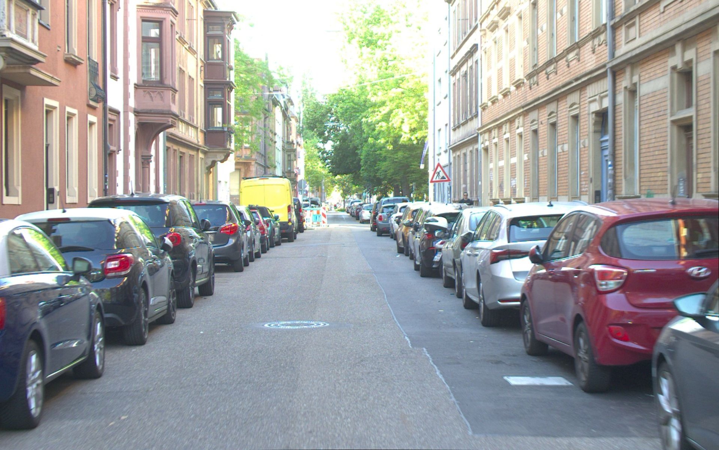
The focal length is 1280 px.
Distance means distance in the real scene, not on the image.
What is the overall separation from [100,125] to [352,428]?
1041 inches

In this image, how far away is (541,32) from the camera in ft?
123

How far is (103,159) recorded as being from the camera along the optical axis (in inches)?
1340

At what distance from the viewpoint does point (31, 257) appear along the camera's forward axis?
30.1ft

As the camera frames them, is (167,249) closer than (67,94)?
Yes

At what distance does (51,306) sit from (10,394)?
0.98m

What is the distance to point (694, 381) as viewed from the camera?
22.6ft

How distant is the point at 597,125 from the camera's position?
1145 inches

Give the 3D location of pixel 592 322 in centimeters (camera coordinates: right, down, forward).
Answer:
(191, 82, 1043)

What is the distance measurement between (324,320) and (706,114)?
25.4ft

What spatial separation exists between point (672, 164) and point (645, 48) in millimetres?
2455

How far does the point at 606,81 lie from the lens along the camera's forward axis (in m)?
28.0

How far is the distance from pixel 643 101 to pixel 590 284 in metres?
15.6

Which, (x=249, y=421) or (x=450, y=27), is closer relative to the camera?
(x=249, y=421)

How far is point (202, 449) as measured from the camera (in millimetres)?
7718

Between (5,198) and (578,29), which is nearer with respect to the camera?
(5,198)

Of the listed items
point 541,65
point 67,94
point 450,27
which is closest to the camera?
point 67,94

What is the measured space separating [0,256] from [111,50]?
88.4 feet

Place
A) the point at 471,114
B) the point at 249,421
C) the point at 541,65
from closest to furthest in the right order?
the point at 249,421 < the point at 541,65 < the point at 471,114

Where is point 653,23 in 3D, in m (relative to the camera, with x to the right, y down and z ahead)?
(5.48, -3.62, 23.75)

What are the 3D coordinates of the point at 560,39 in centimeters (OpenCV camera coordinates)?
(542, -478, 3422)

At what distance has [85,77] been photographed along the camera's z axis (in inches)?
1226

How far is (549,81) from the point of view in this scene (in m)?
35.9
